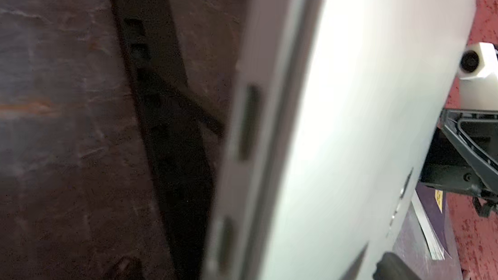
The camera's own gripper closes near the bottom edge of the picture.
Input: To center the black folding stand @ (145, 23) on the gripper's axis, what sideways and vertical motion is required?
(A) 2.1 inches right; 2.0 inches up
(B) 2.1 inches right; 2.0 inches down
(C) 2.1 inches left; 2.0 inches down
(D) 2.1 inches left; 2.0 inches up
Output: D
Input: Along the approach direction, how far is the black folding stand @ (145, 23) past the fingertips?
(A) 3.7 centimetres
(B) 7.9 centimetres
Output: B
